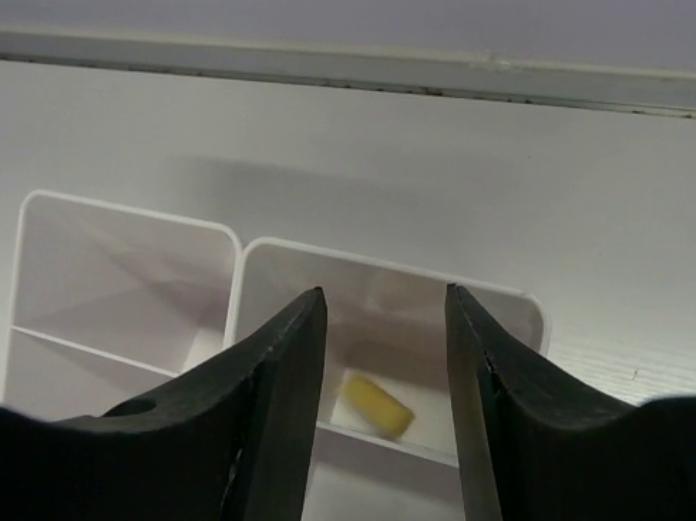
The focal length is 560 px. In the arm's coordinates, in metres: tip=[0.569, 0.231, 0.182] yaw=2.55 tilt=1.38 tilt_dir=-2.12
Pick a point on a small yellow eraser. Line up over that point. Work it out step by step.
Small yellow eraser: pixel (370, 402)
Where the gripper would land: (452, 408)
Error right in the picture ≈ -0.040 m
Error up in the picture ≈ 0.003 m
Picture right, in the arm's axes = (cos(yaw), sin(yaw)) = (cos(2.55), sin(2.55)) = (-0.830, 0.558)
Picture up, in the arm's axes = (-sin(yaw), cos(yaw)) = (-0.558, -0.830)
Move = error right × picture right + error up × picture up = -0.040 × (-0.830, 0.558) + 0.003 × (-0.558, -0.830) = (0.032, -0.025) m
New position = tip + move = (0.569, 0.231) + (0.032, -0.025) = (0.601, 0.206) m
Distance to move = √(0.032² + (-0.025)²) = 0.041 m
Already lined up (within 0.02 m)? 0.041 ≥ 0.02, so no
